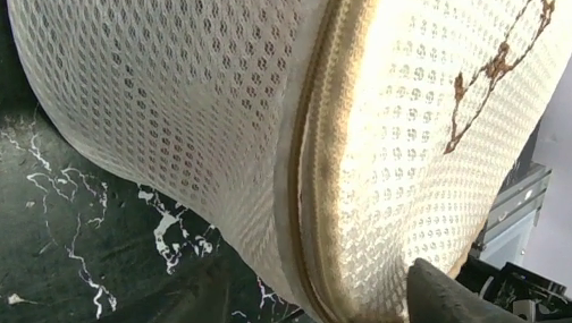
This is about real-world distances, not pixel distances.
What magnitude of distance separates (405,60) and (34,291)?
0.194 meters

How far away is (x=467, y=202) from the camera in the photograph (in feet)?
0.523

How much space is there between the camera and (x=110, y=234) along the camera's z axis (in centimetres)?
23.4

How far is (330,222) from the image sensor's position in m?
0.101

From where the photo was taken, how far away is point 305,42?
94mm

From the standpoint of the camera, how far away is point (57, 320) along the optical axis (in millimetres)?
228

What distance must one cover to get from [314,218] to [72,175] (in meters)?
0.150

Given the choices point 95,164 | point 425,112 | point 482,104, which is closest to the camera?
point 425,112

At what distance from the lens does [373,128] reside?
100mm

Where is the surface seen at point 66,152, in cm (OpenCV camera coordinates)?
(-9.1, -0.3, 21.1)

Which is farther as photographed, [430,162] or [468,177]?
[468,177]

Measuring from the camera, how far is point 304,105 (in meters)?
0.095

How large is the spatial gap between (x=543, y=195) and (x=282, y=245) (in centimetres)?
67.6

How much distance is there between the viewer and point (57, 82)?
173mm

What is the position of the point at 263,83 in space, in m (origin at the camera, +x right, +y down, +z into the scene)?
(-0.005, -0.017, 0.113)

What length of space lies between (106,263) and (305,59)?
0.182 meters

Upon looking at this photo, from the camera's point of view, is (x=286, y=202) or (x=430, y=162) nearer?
(x=286, y=202)

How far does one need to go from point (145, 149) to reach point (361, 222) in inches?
3.25

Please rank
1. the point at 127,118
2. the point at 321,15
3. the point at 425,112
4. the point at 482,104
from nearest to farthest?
the point at 321,15
the point at 425,112
the point at 482,104
the point at 127,118

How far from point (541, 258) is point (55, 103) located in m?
0.697

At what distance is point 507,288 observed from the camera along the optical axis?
419 millimetres

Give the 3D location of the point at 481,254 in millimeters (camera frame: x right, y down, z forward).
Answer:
(242, 115, 581)

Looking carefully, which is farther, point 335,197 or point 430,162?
point 430,162
